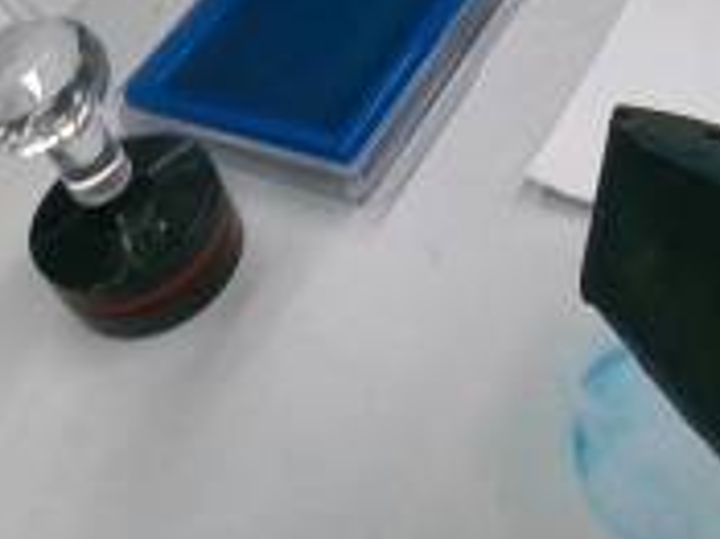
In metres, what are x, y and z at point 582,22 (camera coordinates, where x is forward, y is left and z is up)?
(0.250, -0.059, 0.067)

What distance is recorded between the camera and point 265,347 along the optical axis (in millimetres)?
212

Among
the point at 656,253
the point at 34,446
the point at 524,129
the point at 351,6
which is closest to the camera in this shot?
the point at 656,253

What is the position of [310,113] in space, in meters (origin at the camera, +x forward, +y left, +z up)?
(0.236, 0.014, 0.042)

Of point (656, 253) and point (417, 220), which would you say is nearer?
point (656, 253)

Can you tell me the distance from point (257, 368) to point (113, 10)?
173 millimetres

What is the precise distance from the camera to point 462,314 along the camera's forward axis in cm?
20.5

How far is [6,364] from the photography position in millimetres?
227

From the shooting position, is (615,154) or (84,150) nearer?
(615,154)

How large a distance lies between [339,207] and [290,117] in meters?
0.03

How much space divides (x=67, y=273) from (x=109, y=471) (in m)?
0.05

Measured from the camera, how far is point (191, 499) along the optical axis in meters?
0.19

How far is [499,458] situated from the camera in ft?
0.60

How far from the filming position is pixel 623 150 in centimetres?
10.4

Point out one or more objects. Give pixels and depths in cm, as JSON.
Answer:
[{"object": "round black stamp", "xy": [129, 228], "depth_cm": 21.1}]

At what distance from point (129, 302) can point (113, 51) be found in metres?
0.13

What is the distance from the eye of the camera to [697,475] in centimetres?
17.4

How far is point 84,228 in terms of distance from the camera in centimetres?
21.5
